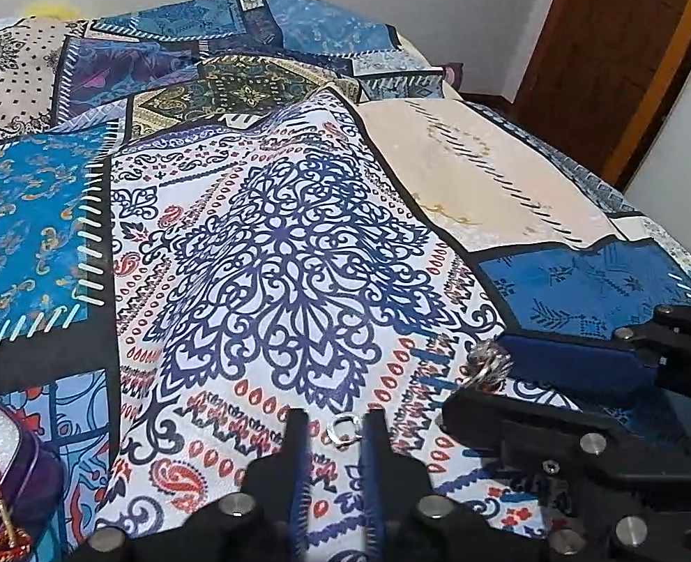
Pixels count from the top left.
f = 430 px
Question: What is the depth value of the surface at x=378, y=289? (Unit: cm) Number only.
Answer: 15.8

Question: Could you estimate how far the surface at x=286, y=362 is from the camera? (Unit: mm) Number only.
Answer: 132

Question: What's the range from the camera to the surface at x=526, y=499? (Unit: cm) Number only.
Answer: 10.4

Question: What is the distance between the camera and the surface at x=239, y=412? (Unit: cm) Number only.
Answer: 11.9

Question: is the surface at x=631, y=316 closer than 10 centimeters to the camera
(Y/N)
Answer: N

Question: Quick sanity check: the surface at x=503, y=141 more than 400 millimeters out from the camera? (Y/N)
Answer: N

